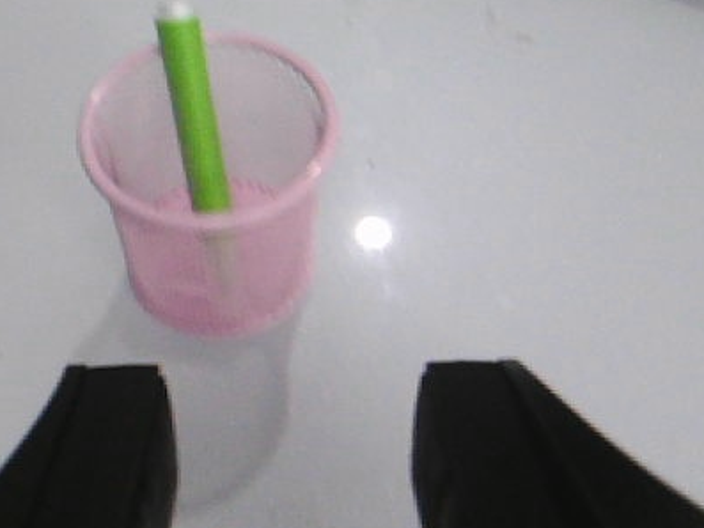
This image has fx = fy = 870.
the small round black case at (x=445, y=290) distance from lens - No small round black case in view.
sensor-to-holder at (x=258, y=264) distance - 316 millimetres.
distance camera to point (x=328, y=156) - 291 millimetres.
